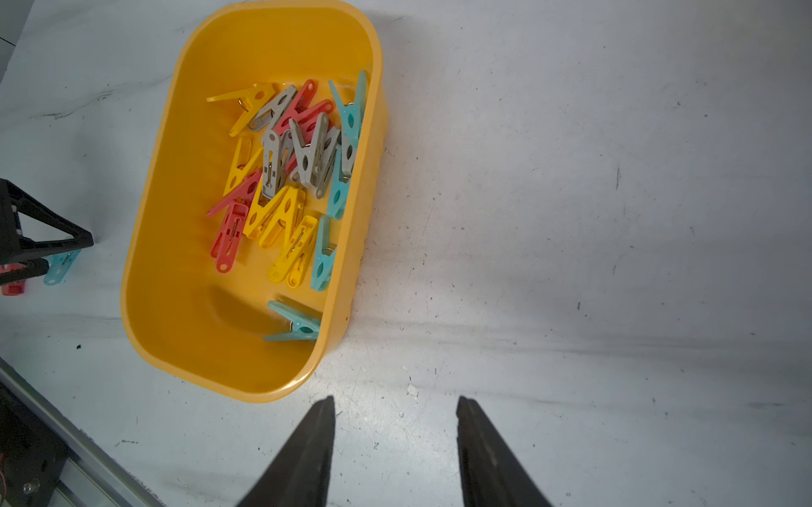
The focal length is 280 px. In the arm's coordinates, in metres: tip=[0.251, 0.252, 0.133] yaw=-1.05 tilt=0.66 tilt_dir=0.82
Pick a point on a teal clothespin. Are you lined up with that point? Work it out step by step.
Teal clothespin: pixel (322, 259)
Where the gripper would land, going straight down: (435, 354)
Error right in the picture ≈ -0.085 m
Error up in the picture ≈ 0.066 m
Picture right, in the arm's axes = (cos(yaw), sin(yaw)) = (cos(-1.05), sin(-1.05)) = (0.498, -0.867)
Picture up, in the arm's axes = (-sin(yaw), cos(yaw)) = (0.867, 0.498)
Move = error right * picture right + error up * picture up = -0.085 * (0.498, -0.867) + 0.066 * (0.867, 0.498) = (0.015, 0.107) m
Target = tip + move = (0.251, 0.252) + (0.015, 0.107) = (0.266, 0.359) m
Distance to move = sqrt(0.015^2 + 0.107^2) = 0.108 m
Lined up (within 0.02 m)? 0.108 >= 0.02, so no
